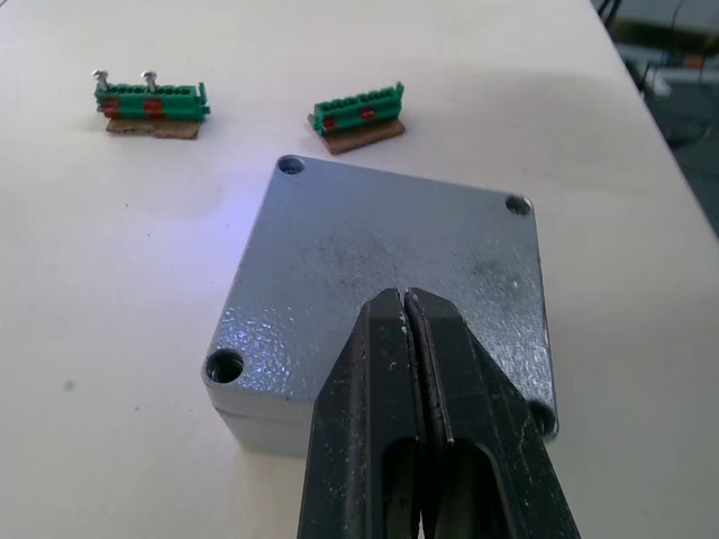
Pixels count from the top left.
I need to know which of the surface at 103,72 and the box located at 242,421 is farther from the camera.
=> the surface at 103,72
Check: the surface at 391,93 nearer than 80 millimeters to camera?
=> no
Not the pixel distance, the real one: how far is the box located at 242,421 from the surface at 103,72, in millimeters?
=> 162 millimeters
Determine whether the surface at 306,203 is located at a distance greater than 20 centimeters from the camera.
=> no
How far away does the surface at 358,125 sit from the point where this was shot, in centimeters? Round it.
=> 21 centimeters
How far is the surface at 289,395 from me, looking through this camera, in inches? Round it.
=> 3 inches
